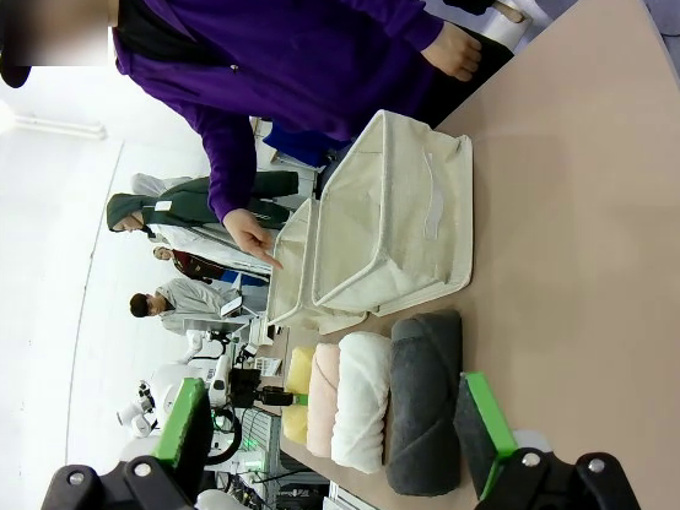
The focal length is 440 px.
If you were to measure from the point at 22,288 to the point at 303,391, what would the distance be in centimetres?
543.3

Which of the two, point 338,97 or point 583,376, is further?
point 338,97

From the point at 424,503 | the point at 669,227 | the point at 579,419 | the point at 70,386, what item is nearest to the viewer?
the point at 669,227

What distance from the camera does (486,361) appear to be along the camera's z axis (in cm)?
47.6

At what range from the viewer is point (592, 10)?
0.389 meters

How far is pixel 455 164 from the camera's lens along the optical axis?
1.902 ft

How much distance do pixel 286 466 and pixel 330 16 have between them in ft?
6.510

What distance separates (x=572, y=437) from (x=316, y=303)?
1.508 feet

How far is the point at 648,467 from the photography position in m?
0.252

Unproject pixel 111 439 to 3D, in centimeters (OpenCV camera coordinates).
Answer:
(-276.1, 219.7, 454.2)

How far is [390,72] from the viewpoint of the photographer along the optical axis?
704 millimetres

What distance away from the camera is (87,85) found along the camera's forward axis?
425.9 centimetres

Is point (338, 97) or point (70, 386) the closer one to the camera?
point (338, 97)

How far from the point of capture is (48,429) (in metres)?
4.172

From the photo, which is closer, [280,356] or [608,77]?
[608,77]

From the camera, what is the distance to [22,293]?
463.6cm

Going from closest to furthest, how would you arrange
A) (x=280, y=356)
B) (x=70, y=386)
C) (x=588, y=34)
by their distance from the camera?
1. (x=588, y=34)
2. (x=280, y=356)
3. (x=70, y=386)

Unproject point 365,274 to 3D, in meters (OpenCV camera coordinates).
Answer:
(0.031, 0.023, 0.540)

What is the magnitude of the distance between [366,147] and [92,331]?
17.881 ft

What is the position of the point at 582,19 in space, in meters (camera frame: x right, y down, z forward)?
(0.273, -0.270, 0.403)

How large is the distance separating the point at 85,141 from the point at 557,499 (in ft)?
21.325

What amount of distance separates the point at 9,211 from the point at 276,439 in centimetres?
508.0

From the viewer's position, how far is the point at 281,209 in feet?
7.050
